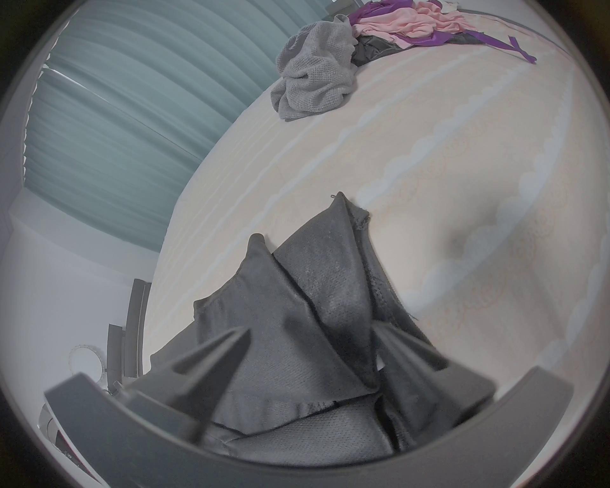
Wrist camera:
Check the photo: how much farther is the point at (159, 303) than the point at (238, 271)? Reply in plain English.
The camera's distance to the point at (159, 303) is greater than its distance to the point at (238, 271) by 258 mm.
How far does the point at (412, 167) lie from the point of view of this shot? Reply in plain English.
The distance between the lens and the point at (412, 167) is 97 mm.
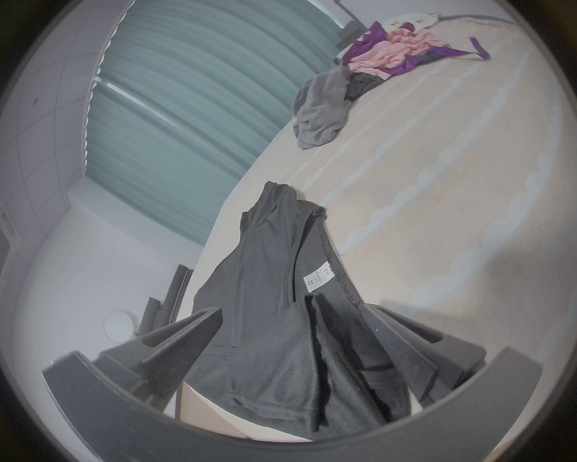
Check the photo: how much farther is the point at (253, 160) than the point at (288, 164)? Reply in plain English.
The camera's distance to the point at (253, 160) is greater than its distance to the point at (288, 164) by 1144 mm.
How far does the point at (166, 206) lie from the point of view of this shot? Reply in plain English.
The distance between the lens and the point at (166, 206) is 1878 mm.
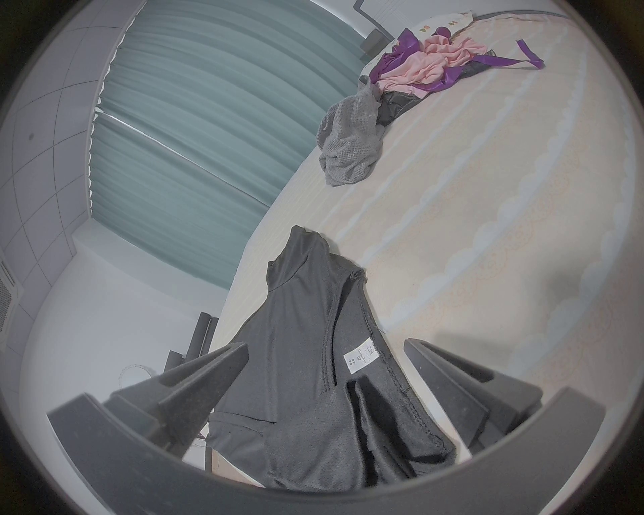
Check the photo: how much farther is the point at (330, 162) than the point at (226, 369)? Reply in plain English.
The camera's distance to the point at (330, 162) is greater than its distance to the point at (226, 369) by 226 mm.
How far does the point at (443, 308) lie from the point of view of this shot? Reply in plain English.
The distance between the lens and the point at (443, 308) is 105 mm.
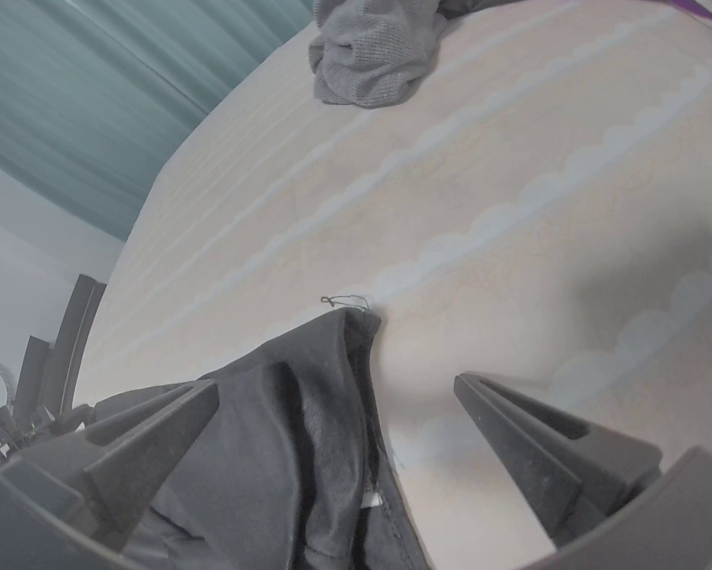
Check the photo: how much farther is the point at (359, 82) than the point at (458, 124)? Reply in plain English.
The camera's distance to the point at (359, 82) is greater than its distance to the point at (458, 124) by 27 mm.
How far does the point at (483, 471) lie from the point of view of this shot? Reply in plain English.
The distance between the lens and the point at (483, 471) is 84 mm.
